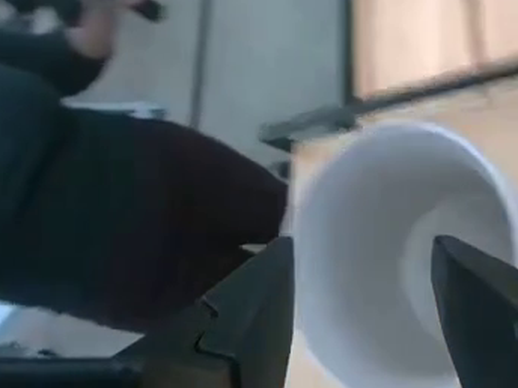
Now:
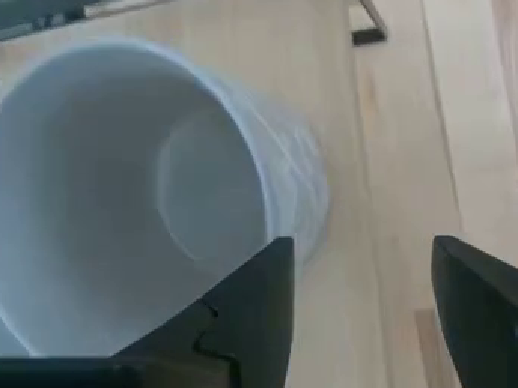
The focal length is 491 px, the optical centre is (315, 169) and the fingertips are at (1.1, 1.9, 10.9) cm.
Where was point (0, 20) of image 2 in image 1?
[313, 121]
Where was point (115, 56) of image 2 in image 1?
[409, 138]
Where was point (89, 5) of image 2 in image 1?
[359, 116]
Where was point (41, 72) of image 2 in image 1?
[349, 149]
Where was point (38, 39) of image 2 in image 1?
[333, 139]
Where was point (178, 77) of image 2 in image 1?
[457, 160]
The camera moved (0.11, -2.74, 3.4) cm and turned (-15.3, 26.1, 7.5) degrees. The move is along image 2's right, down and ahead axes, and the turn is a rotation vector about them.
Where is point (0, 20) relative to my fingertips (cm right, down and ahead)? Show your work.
Match in image 1: (313, 121)
Lens distortion: small
With the camera's turn undone = (313, 121) rotated by (15.3, -26.1, -7.5) degrees = (44, -18)
Disparity in x = 44 - 0 = 44 px
Pixels from centre = 44 - 315 = -271 px
Depth = (focal length * move right - pixels from centre * move ahead) / disparity = (491 * 0.11 - (-271) * 3.4) / 44 = (54.01 - (-921.4)) / 44 = 975.41 / 44 = 22.2 cm
Right of the camera: about -14.4 cm
Down from the camera: about -6.8 cm
Offset = (right, down, depth) - fingertips = (-14.4, -6.8, 22.2) - (1.1, 1.9, 10.9) = (-15.5, -8.7, 11.3) cm
Between the fingers? no
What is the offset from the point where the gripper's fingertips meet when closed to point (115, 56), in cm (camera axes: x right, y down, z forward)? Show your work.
Match in image 1: (409, 138)
Lens distortion: small
With the camera's turn undone = (409, 138) rotated by (15.3, -26.1, -7.5) degrees = (164, -1)
Disparity in y = -1 - 56 = -57 px
Pixels from centre = -1 - 169 = -170 px
Depth = (focal length * move down - pixels from centre * move ahead) / disparity = (491 * (-2.74) - (-170) * 3.4) / (-57) = (-1345.34 - (-578)) / (-57) = -767.34 / (-57) = 13.5 cm
Right of the camera = (x - centre x) * depth / focal length = (115 - 315) * 13.5 / 491 = -5.5 cm
Down from the camera = (y - centre y) * depth / focal length = (56 - 169) * 13.5 / 491 = -3.1 cm
Offset = (right, down, depth) - fingertips = (-5.5, -3.1, 13.5) - (1.1, 1.9, 10.9) = (-6.6, -5.0, 2.6) cm
Between the fingers? no
